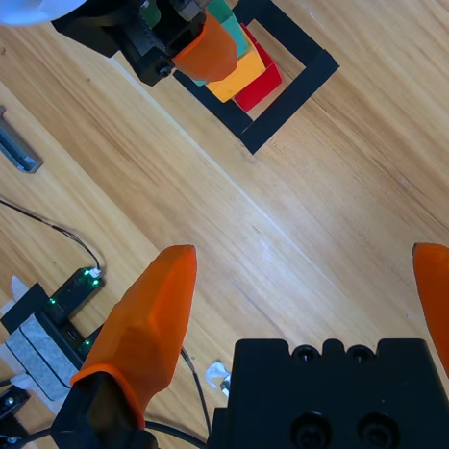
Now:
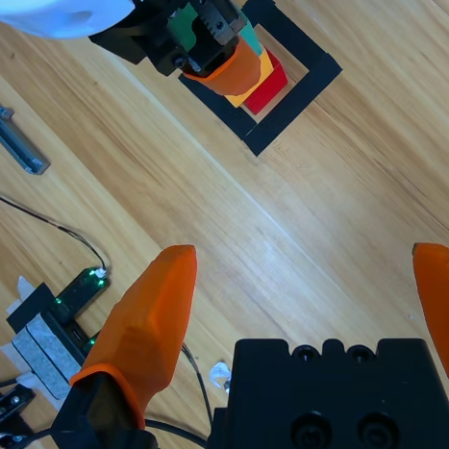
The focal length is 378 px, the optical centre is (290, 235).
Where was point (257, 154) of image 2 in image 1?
[253, 152]
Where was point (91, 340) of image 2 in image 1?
[86, 341]
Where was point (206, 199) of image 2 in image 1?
[201, 198]
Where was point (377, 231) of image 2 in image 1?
[374, 230]
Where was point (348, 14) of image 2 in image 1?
[345, 10]
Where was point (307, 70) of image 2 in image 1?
[303, 67]
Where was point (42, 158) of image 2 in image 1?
[35, 156]
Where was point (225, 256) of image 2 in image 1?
[221, 255]
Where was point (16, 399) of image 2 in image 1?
[11, 400]
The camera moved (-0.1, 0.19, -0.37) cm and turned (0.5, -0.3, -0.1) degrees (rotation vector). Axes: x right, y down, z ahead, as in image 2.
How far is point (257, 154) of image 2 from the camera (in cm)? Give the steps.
Match in image 1: (253, 152)
Lens distortion: small
Without the rotation = (253, 152) rotated by (-0.5, 0.3, 0.1) degrees = (255, 155)
Shift in x = 255 − 257 = -2 px, too small to triangulate
Depth by eye ≈ 32.6 cm
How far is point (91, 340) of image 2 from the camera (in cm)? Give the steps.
Match in image 1: (86, 341)
Lens distortion: small
Without the rotation = (86, 341) rotated by (-0.5, 0.3, 0.1) degrees = (88, 344)
Shift in y = 344 − 340 = 4 px, too small to triangulate
Depth by eye ≈ 34.4 cm
